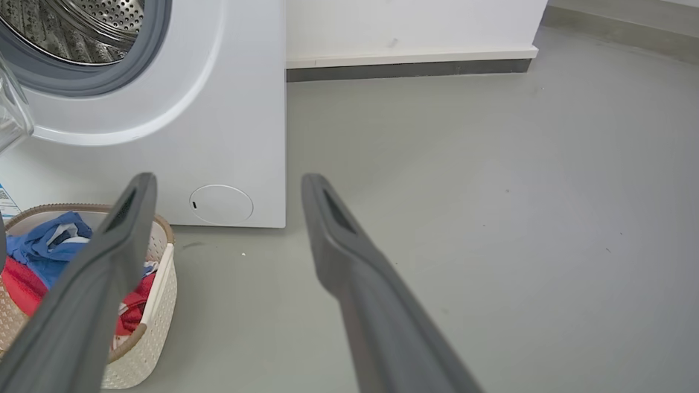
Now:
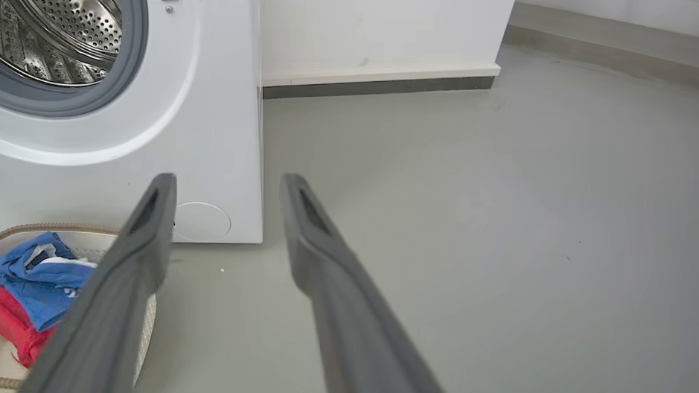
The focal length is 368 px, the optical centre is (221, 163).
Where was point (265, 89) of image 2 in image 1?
[289, 71]
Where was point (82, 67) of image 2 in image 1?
[102, 48]
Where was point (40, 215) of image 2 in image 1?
[63, 195]
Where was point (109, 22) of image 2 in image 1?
[129, 2]
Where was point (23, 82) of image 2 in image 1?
[44, 61]
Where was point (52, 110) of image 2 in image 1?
[73, 89]
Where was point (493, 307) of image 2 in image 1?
[527, 299]
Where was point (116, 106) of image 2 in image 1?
[137, 84]
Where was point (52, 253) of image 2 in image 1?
[74, 233]
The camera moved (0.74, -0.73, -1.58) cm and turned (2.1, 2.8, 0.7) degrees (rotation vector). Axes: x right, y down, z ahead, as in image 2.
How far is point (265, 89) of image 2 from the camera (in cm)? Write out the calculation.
Same point in image 1: (289, 71)
Lens distortion: small
Corrected for the turn = (289, 71) rotated by (-2.1, -2.8, -0.7) degrees = (269, 85)
Parallax in x = 269 - 265 = 4 px, too small to triangulate
Depth ≈ 113.9 cm
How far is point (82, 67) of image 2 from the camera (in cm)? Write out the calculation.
Same point in image 1: (102, 48)
Lens distortion: small
Corrected for the turn = (102, 48) rotated by (-2.1, -2.8, -0.7) degrees = (82, 62)
Parallax in y = 62 - 67 = -5 px, too small to triangulate
Depth ≈ 87.7 cm
